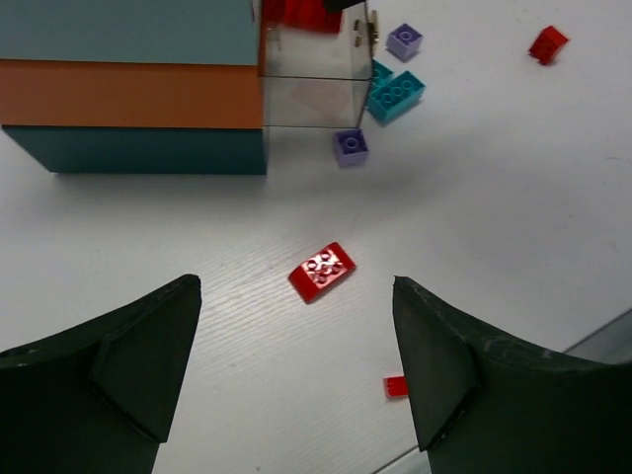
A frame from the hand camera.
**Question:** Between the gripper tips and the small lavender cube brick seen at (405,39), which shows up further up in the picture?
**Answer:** the small lavender cube brick seen at (405,39)

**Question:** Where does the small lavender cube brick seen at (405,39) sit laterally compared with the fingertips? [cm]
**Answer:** 12.3 cm right

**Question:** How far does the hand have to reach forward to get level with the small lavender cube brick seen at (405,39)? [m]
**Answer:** 0.415 m

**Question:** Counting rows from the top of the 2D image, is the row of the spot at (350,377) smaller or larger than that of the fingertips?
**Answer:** larger

